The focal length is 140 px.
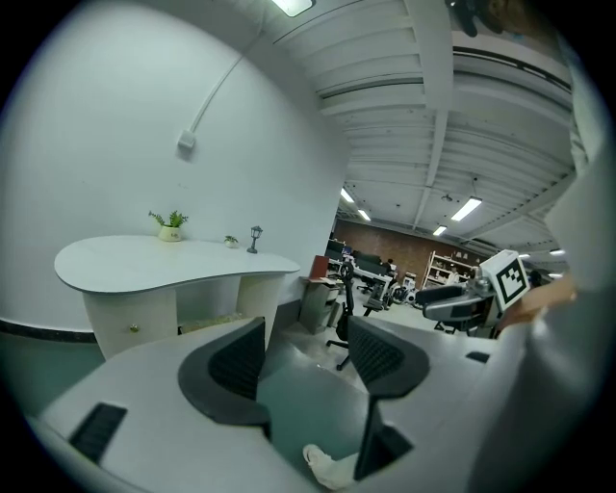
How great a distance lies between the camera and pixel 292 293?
1.91 m

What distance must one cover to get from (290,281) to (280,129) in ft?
5.49

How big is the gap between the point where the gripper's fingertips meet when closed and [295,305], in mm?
2097

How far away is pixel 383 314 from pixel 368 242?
3.57 m

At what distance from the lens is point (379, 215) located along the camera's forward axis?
5471mm

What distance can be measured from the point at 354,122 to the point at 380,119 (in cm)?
37.6

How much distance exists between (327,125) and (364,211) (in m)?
4.22

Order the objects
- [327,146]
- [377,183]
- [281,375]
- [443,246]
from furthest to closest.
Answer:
[443,246], [377,183], [327,146], [281,375]

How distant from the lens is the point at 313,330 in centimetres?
188.9

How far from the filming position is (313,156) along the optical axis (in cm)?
153.6

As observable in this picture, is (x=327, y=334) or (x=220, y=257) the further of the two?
(x=327, y=334)

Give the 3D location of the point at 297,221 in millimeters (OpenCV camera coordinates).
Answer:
(-127, -281, 1634)

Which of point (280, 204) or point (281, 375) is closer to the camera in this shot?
point (281, 375)

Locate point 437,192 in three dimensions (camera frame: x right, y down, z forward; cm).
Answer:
(275.1, -117.0, 240.9)

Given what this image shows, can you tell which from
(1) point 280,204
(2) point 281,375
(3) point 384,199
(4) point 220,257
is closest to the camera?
(4) point 220,257

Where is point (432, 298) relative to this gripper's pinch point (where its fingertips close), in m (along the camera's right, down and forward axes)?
(0.251, 0.057, 0.131)

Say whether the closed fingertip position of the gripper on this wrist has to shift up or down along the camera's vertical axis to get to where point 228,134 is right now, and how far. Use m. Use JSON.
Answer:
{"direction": "up", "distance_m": 0.841}

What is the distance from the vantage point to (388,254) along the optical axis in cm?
573.2

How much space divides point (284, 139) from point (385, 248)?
19.338ft

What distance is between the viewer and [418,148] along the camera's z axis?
1648 millimetres

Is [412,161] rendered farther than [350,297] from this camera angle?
Yes

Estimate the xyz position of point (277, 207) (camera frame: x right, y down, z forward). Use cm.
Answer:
(-30.1, -37.5, 134.8)

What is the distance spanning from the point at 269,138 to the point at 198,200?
30.77 inches

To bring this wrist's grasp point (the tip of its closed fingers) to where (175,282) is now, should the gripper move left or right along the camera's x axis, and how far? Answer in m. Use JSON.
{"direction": "left", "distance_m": 0.413}

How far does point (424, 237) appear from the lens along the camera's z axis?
202.29 inches

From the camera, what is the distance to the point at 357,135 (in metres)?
1.90

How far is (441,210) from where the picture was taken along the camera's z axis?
317.4 cm
